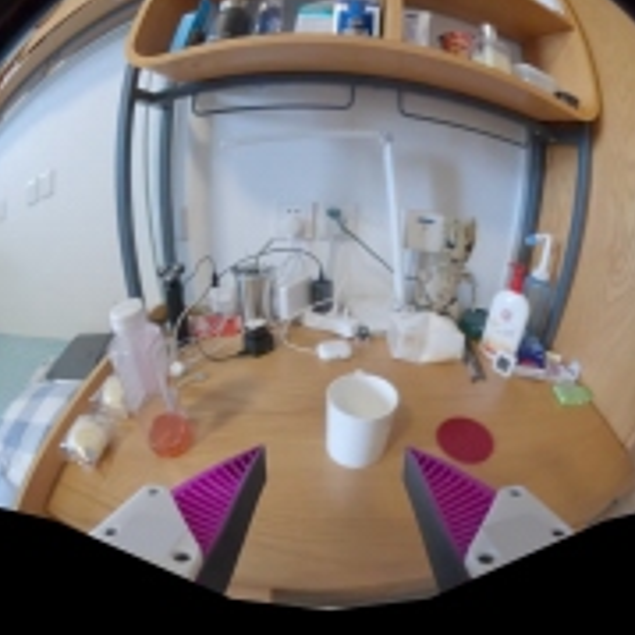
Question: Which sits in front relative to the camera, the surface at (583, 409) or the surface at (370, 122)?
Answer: the surface at (583, 409)

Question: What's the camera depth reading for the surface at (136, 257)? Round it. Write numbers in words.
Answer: forty-eight centimetres

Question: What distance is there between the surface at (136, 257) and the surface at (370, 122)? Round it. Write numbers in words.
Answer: fifty-three centimetres

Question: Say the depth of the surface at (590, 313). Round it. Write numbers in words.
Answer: forty-two centimetres

